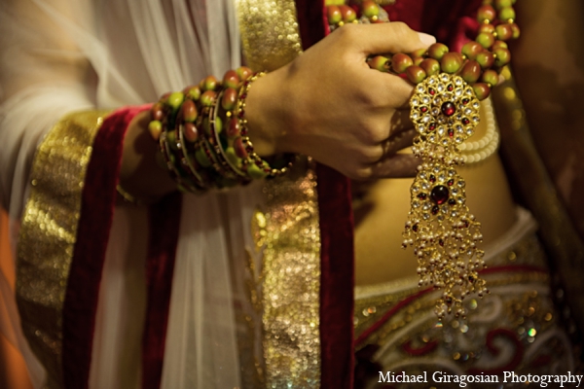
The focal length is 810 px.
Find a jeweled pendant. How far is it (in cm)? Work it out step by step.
Location: (445, 193)
Endpoints: (439, 76), (449, 311)
Apparent size = √((449 − 439)² + (311 − 76)²) = 235 px
Real size ≈ 14.5 cm
Depth = focal length × real size ÷ apparent size = 810 × 14.5 ÷ 235 = 50.0 cm
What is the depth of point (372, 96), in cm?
50.4
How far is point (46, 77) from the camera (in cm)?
64.2
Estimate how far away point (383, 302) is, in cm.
63.3
